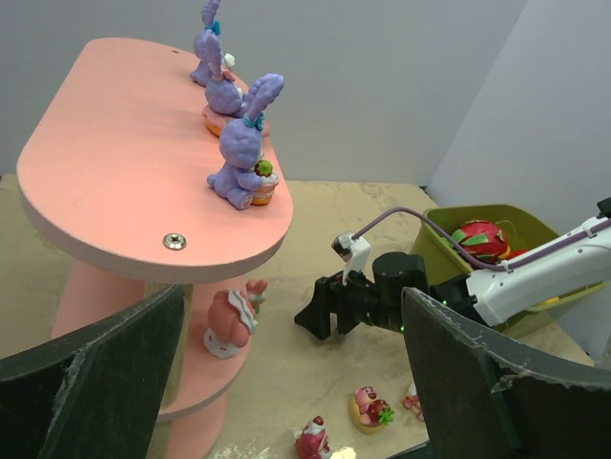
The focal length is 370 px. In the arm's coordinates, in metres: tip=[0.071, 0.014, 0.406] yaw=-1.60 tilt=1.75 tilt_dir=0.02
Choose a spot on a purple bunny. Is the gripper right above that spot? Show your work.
Purple bunny: pixel (236, 182)
Going straight down, the gripper lands at: (265, 363)
Error right in the picture ≈ -0.036 m
Error up in the picture ≈ 0.122 m
Picture right, in the arm's axes = (cos(yaw), sin(yaw)) = (cos(-1.60), sin(-1.60)) = (-0.029, -1.000)
Picture up, in the arm's axes = (-sin(yaw), cos(yaw)) = (1.000, -0.029)
Move = error right · picture right + error up · picture up = -0.036 · (-0.029, -1.000) + 0.122 · (1.000, -0.029) = (0.123, 0.032) m
Goal = tip + move = (0.071, 0.014) + (0.123, 0.032) = (0.194, 0.046) m
Length of the move = √(0.123² + 0.032²) = 0.127 m
Lined up (within 0.02 m)? 0.127 ≥ 0.02, so no
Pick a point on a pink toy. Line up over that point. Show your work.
Pink toy: pixel (234, 308)
Going straight down, the gripper lands at: (265, 363)
Error right in the picture ≈ -0.017 m
Error up in the picture ≈ 0.118 m
Picture right, in the arm's axes = (cos(yaw), sin(yaw)) = (cos(-1.60), sin(-1.60)) = (-0.029, -1.000)
Picture up, in the arm's axes = (-sin(yaw), cos(yaw)) = (1.000, -0.029)
Move = error right · picture right + error up · picture up = -0.017 · (-0.029, -1.000) + 0.118 · (1.000, -0.029) = (0.118, 0.014) m
Goal = tip + move = (0.071, 0.014) + (0.118, 0.014) = (0.189, 0.028) m
Length of the move = √(0.118² + 0.014²) = 0.119 m
Lined up to begin with (within 0.02 m)? 0.119 ≥ 0.02, so no
